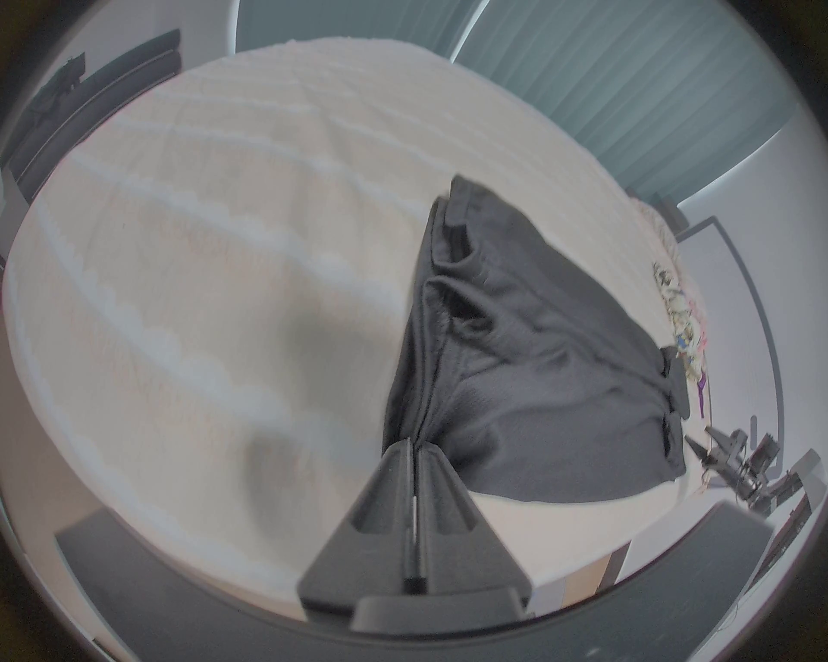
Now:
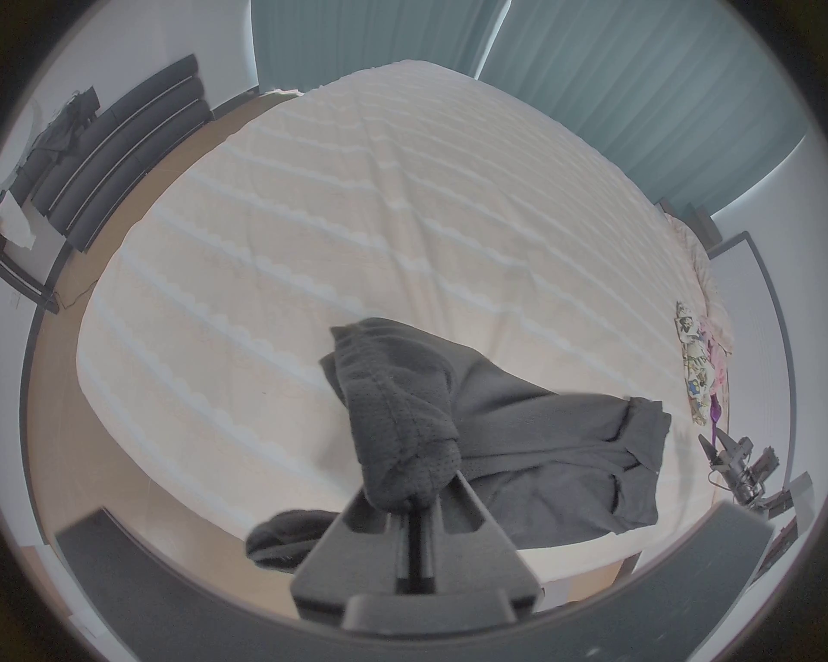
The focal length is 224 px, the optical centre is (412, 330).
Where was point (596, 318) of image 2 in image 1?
[581, 231]
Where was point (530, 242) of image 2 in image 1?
[500, 149]
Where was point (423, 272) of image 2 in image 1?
[376, 133]
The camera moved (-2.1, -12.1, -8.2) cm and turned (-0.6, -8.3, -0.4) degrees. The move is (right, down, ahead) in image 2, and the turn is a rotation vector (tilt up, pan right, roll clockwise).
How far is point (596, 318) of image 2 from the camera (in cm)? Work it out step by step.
Match in image 1: (581, 231)
Lens distortion: too large to triangulate
Depth by eye ≈ 29.8 cm
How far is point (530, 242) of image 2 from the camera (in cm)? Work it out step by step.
Match in image 1: (500, 149)
Lens distortion: too large to triangulate
Depth by eye ≈ 30.7 cm
